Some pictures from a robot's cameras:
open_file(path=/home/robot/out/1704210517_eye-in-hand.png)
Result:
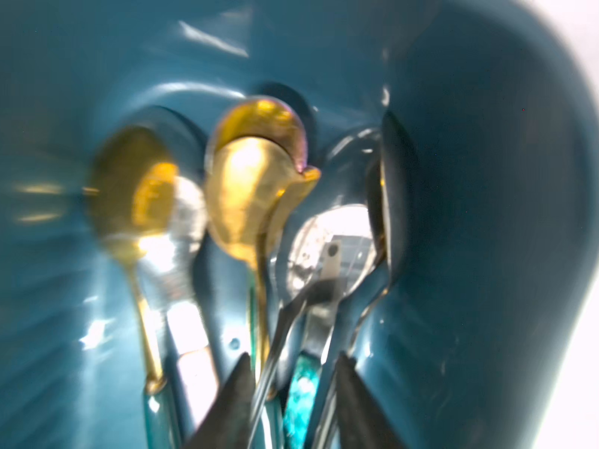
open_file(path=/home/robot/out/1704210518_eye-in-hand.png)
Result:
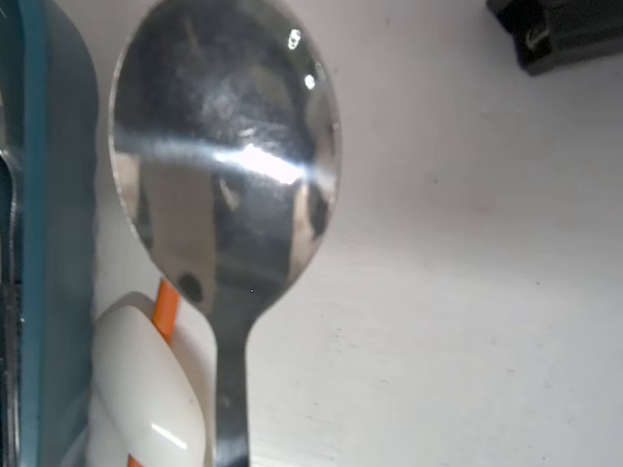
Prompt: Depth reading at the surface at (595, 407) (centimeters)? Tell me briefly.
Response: About 19.3 centimetres.

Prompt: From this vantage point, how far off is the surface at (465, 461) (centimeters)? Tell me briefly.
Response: That's 19.1 centimetres.

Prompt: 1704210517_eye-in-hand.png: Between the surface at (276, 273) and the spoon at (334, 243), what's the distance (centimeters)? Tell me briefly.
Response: 2.5 centimetres or so.

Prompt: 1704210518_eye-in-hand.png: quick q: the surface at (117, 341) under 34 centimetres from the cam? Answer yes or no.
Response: Yes

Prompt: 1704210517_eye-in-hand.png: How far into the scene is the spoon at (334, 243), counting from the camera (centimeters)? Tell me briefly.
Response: Roughly 9.6 centimetres.

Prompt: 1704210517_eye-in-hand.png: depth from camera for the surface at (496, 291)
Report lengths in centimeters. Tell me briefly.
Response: About 7.8 centimetres.

